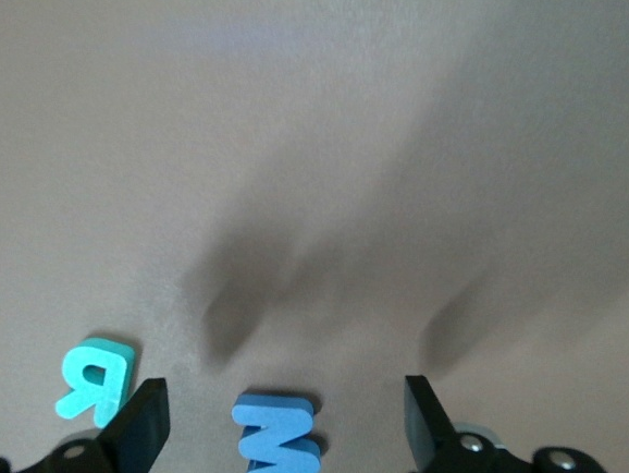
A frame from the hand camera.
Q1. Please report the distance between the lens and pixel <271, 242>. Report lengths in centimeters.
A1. around 15.8 centimeters

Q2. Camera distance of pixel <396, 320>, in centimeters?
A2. around 16.1 centimeters

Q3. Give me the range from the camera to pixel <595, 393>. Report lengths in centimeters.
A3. around 16.1 centimeters

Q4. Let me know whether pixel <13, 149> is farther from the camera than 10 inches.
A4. no

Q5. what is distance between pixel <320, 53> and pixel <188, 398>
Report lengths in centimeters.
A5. around 14.3 centimeters

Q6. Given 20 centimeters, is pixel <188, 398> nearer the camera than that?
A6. yes

